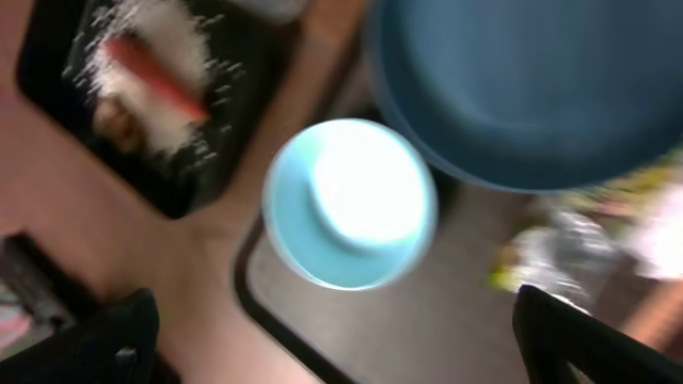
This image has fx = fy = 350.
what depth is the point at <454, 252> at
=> It's 26.2 centimeters away.
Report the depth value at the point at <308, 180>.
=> I'd estimate 28.5 centimeters.
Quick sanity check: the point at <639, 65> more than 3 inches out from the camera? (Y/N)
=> Y
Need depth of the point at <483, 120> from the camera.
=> 24.7 centimeters.
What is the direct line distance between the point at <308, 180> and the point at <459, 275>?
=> It comes to 13.9 centimeters.
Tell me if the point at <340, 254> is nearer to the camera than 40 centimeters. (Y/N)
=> Y
